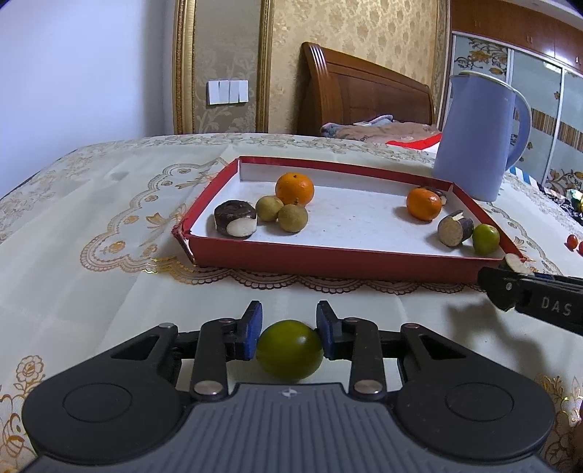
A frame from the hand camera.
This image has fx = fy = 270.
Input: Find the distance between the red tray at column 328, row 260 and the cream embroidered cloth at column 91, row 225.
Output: 26.2cm
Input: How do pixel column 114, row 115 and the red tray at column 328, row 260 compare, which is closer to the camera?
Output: The red tray at column 328, row 260
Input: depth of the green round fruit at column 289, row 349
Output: 11.6cm
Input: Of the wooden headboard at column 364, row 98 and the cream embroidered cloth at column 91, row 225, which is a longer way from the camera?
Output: The wooden headboard
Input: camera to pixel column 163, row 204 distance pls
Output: 29.9cm
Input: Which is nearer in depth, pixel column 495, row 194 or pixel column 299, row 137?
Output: Pixel column 495, row 194
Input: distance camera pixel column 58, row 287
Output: 17.0cm
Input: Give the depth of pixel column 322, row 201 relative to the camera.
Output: 32.3cm
